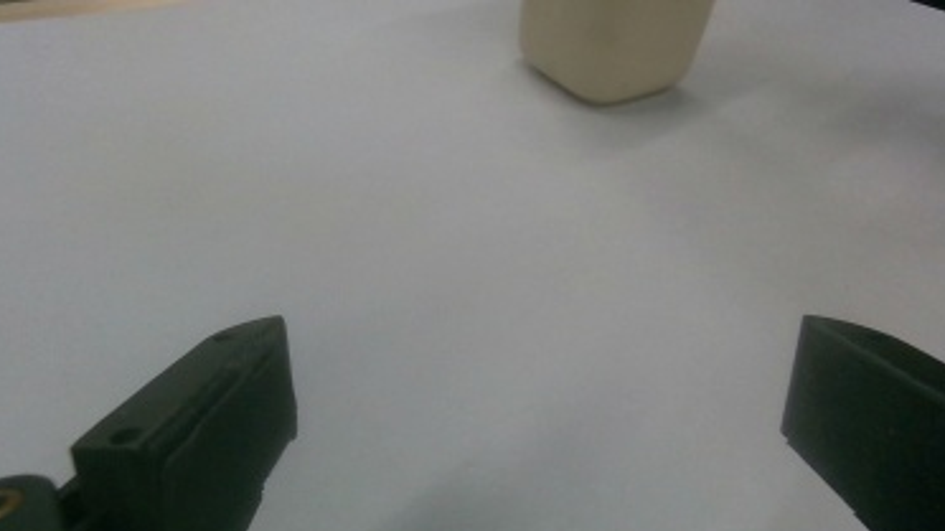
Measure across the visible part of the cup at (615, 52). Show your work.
True span ≈ 9.3 cm
Edges: (522, 52), (694, 52)
Apparent span = 694 - 522 = 172 px
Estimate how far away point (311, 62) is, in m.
0.303
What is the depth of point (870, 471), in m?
0.076
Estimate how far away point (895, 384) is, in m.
0.072
